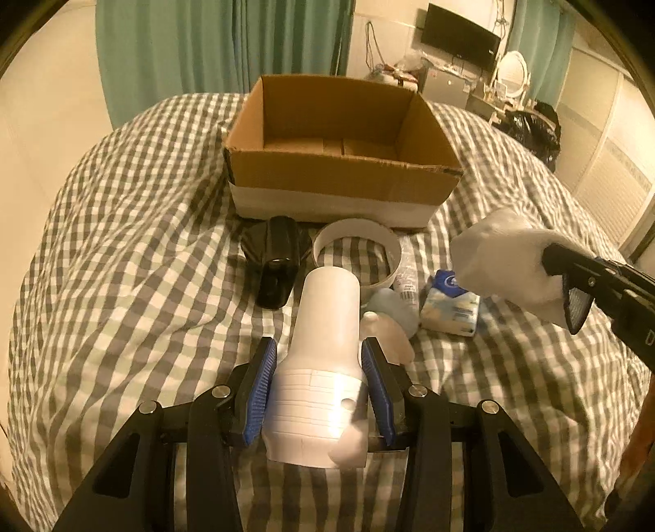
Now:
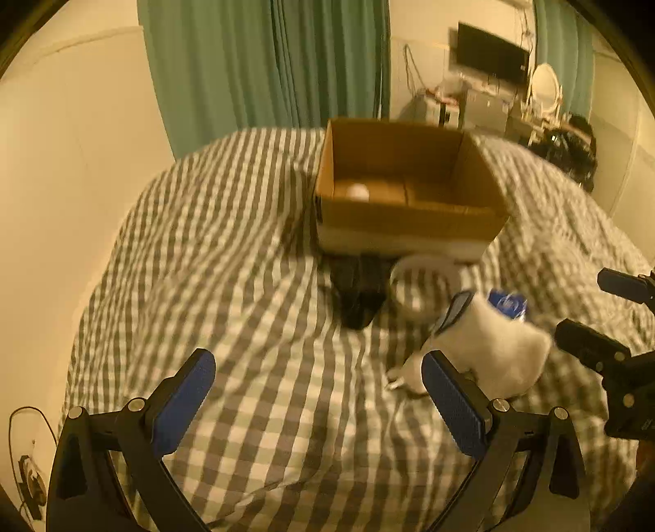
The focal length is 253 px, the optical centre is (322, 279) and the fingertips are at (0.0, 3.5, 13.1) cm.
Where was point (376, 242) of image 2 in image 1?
[300, 205]
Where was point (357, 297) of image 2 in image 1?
[263, 269]
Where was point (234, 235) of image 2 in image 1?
[147, 206]
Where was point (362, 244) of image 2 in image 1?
[282, 206]
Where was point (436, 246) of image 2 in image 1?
[373, 211]
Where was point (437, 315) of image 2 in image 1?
[371, 291]
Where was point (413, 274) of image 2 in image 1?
[345, 243]
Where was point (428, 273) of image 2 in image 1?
[362, 242]
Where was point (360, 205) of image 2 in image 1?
[277, 157]
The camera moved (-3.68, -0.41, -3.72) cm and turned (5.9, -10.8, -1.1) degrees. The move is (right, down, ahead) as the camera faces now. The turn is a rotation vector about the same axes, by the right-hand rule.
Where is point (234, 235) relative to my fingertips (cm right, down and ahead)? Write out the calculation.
Same point in image 1: (147, 206)
Lens distortion: too large to triangulate
Estimated depth ≈ 28.0 cm
Right of the camera ≈ -10.2 cm
Down from the camera ≈ -5.1 cm
From the fingertips = (right, down, depth) - fingertips = (-10.2, -5.1, 28.0) - (0.0, 3.5, 13.1) = (-10.2, -8.6, 14.9) cm
Is that point where the fingertips would close? no
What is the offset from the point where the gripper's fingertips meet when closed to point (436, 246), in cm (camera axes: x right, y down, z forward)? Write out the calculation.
Same point in image 1: (373, 211)
Lens distortion: too large to triangulate
Estimated depth ≈ 26.6 cm
Right of the camera ≈ 13.0 cm
Down from the camera ≈ -3.7 cm
From the fingertips = (right, down, depth) - fingertips = (13.0, -3.7, 26.6) - (0.0, 3.5, 13.1) = (13.0, -7.2, 13.5) cm
Is that point where the fingertips would close? no
